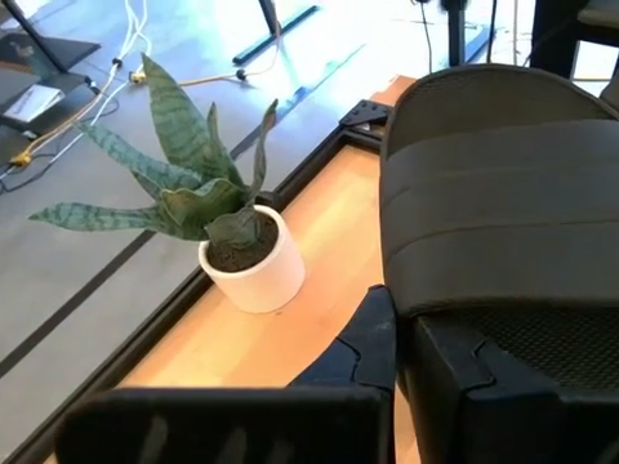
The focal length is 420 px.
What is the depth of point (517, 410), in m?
0.044
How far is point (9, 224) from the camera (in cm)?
211.7
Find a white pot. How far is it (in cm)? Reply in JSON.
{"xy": [259, 288], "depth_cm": 42.3}
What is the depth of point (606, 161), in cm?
11.9
